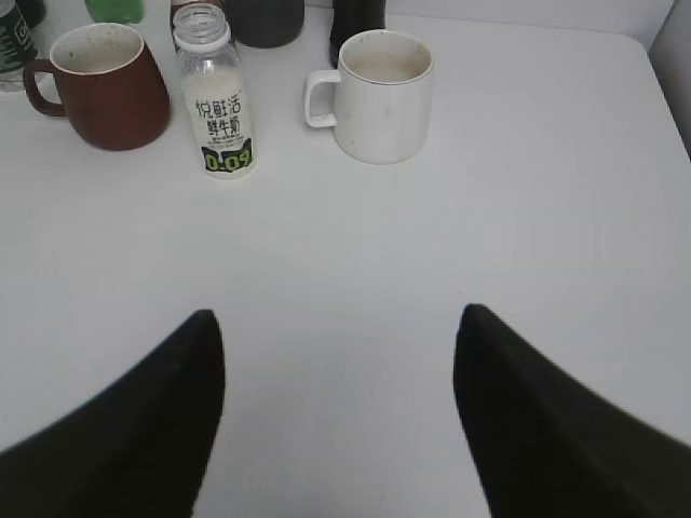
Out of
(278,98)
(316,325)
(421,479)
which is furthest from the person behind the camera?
(278,98)

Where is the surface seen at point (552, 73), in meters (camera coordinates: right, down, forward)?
(0.222, -0.180, 0.579)

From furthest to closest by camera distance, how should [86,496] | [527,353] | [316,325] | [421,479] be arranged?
[316,325]
[421,479]
[527,353]
[86,496]

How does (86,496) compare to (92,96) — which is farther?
(92,96)

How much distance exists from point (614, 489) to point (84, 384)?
35.8 cm

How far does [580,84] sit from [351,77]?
0.282m

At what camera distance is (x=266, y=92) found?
547mm

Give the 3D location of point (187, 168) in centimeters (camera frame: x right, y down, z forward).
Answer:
(-14.3, -6.3, 47.4)

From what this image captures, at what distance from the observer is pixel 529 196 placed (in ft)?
1.525

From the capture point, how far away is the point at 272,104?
21.11 inches

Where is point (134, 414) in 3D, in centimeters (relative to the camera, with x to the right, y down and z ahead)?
(-3.1, 2.6, 7.8)

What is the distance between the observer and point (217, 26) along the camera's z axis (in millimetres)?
376

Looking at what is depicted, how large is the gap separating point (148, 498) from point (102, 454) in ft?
0.048

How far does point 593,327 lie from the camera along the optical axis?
387mm

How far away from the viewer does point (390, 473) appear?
322 mm

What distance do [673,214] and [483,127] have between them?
0.182 metres

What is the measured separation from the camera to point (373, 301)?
1.293 feet

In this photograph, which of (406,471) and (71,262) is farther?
(71,262)

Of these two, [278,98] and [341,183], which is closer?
[341,183]

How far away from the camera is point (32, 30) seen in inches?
23.95

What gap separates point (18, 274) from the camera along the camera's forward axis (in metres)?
0.400

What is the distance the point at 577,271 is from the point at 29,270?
1.376ft

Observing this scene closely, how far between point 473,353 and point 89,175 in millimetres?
443
